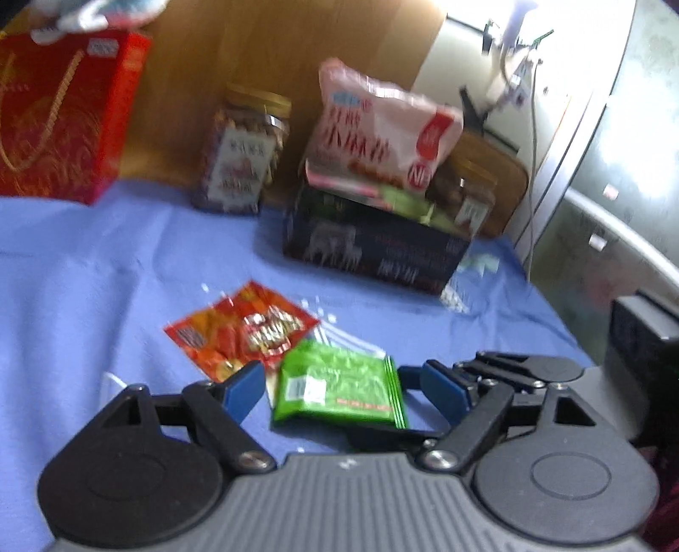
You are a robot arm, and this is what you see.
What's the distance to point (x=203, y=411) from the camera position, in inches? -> 3.0 in
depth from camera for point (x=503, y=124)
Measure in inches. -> 20.3 in
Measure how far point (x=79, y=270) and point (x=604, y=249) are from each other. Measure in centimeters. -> 80.5 cm
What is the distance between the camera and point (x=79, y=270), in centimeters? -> 17.2 cm
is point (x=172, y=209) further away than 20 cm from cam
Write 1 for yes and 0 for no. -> 1
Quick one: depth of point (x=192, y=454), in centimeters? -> 5.7 cm
